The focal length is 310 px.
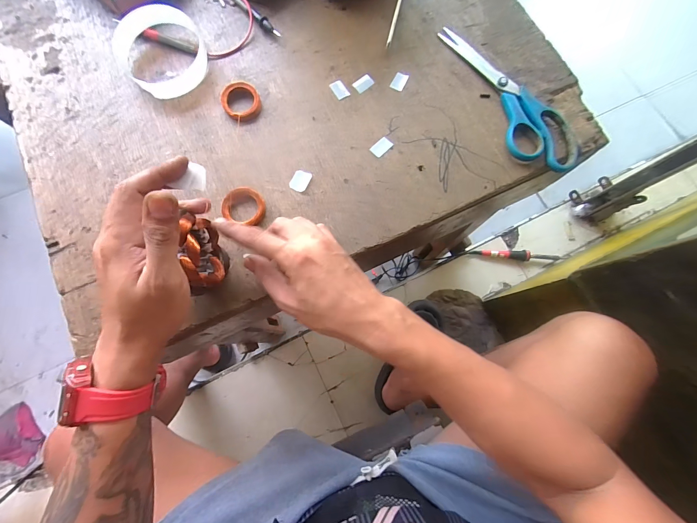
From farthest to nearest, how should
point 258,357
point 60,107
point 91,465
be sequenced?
point 258,357
point 60,107
point 91,465

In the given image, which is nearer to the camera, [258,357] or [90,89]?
[90,89]

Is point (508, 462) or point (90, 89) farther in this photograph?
point (90, 89)

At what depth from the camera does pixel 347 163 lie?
13.94 inches

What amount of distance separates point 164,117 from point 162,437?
1.430 feet

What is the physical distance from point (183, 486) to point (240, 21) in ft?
2.049

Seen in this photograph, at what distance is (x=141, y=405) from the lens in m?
0.242

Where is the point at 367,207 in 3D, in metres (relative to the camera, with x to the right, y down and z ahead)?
(0.021, -0.060, 0.341)

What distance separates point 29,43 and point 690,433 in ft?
3.213

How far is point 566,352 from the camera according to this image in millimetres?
356

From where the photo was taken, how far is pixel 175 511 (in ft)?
1.236

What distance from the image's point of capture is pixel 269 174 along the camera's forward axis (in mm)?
349

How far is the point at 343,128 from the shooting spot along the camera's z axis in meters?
0.365

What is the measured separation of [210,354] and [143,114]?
0.655m

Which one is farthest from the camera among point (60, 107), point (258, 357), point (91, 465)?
point (258, 357)

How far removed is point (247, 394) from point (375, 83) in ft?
2.350

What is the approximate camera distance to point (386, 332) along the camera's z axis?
9.90 inches

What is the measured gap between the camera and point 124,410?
23.5 cm

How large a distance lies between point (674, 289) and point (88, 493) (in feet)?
1.920

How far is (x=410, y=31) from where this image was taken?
0.400m

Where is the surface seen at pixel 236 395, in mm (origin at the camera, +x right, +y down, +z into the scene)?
(-275, 329, 750)

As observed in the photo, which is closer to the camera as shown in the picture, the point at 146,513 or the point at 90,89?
the point at 146,513

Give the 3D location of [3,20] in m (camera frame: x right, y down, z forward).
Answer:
(-0.436, -0.305, 0.388)
